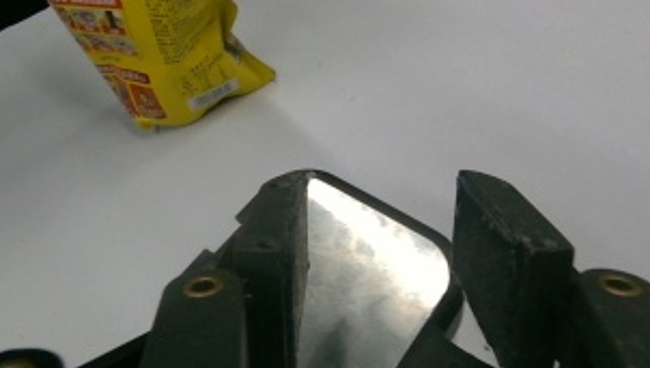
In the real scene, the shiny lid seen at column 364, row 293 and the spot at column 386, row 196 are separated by 12.0 cm, point to point.
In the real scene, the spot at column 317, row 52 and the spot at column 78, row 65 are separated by 20.1 cm, point to point.
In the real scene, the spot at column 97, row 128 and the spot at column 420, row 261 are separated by 28.2 cm, point to point.
